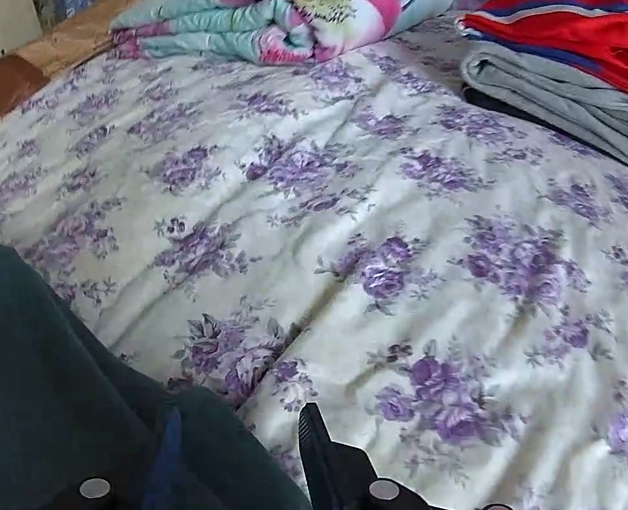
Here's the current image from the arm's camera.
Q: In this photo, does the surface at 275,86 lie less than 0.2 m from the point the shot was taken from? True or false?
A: False
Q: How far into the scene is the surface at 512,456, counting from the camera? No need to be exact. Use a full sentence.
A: The surface at 512,456 sits 0.12 m from the camera.
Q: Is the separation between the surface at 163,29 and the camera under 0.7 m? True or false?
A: True
